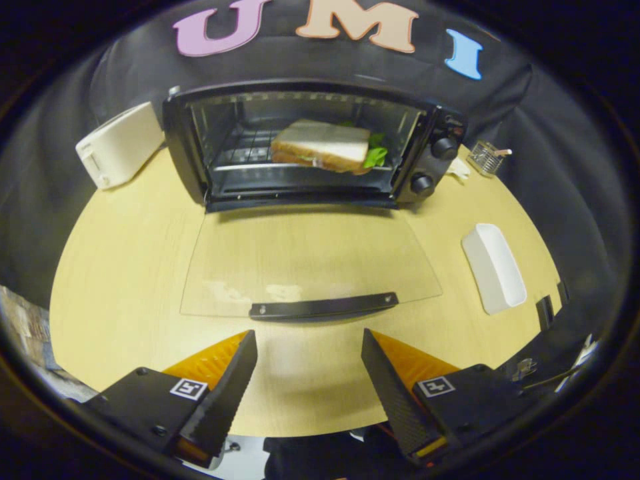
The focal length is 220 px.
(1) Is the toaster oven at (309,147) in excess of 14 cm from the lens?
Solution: Yes.
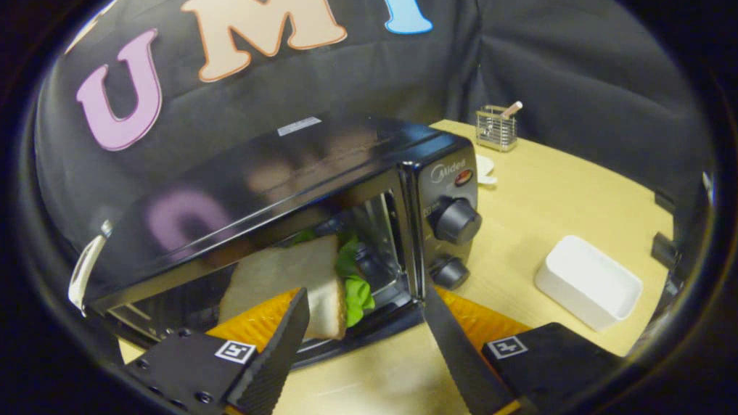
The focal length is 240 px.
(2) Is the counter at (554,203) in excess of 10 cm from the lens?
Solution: Yes.
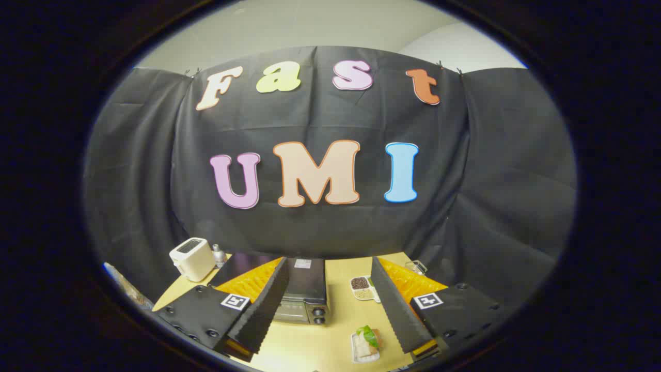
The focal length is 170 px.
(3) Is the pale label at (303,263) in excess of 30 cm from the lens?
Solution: Yes.
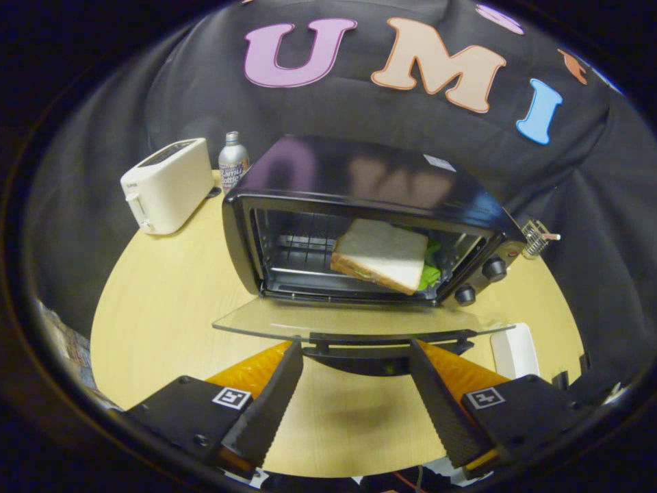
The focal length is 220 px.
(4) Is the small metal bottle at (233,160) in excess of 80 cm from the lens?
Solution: No.
